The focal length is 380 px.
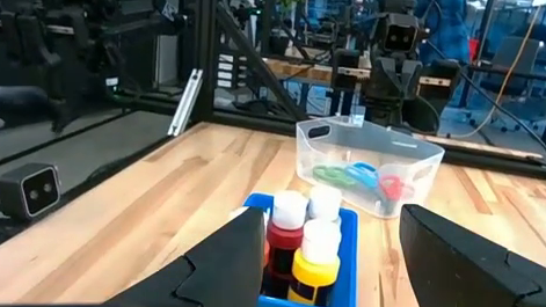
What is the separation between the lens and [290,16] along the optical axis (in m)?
1.843

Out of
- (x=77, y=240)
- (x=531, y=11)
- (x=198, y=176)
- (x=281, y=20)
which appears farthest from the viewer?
(x=531, y=11)

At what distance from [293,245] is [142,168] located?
341mm

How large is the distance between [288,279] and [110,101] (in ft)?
2.296

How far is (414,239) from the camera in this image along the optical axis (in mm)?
100

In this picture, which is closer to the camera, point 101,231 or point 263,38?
point 101,231

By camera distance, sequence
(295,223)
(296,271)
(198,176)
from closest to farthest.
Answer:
(296,271)
(295,223)
(198,176)

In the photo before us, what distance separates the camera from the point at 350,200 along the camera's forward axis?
52.3cm

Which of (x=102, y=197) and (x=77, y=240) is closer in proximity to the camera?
(x=77, y=240)

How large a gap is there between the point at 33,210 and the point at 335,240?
1.054 feet

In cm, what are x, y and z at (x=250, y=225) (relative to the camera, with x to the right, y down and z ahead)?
(-0.5, 1.7, 9.1)

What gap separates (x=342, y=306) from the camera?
0.266 meters

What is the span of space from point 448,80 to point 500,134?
4.274 m

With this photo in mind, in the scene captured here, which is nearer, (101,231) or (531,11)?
(101,231)

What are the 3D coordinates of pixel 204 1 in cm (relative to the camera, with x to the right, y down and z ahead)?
(-12.6, -28.5, 72.7)

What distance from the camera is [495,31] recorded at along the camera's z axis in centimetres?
390.6

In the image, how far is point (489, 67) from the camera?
154.50 inches

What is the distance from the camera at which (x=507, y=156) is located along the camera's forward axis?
2.418 ft

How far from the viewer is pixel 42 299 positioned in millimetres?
319

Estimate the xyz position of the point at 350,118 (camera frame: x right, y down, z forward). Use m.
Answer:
(0.130, -0.058, 0.620)

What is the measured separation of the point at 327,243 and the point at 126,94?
0.743 metres

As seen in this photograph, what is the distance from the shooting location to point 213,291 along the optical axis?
0.063 m
